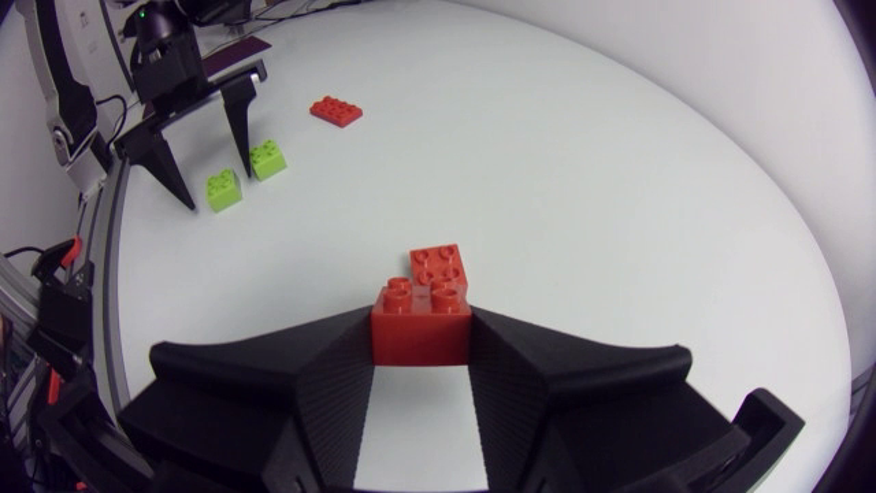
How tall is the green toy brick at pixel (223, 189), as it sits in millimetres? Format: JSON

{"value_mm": 23}

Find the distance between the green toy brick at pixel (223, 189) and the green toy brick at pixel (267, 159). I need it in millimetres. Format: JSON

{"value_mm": 51}

